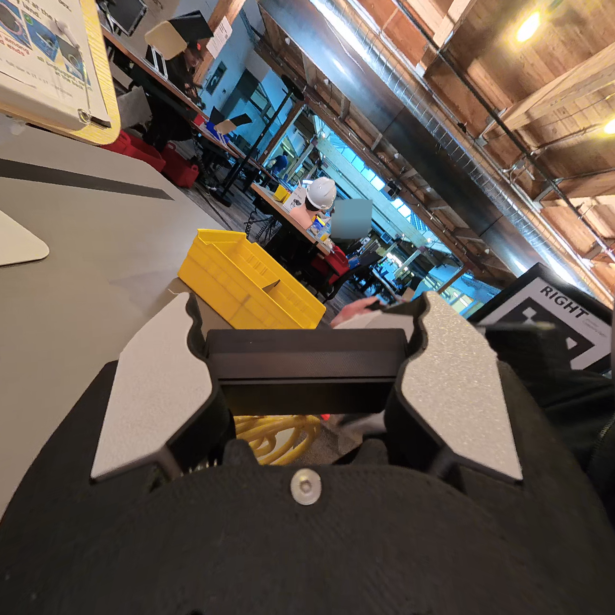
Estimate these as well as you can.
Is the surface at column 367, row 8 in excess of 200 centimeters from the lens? Yep
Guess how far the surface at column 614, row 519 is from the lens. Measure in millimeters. Roughly 225 millimeters.
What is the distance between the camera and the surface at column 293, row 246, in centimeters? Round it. Roughly 237 centimeters.
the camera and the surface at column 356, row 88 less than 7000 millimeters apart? Yep
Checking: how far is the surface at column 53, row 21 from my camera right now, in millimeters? About 255 millimeters.
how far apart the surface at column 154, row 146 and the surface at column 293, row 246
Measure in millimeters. Looks like 2141 millimeters.
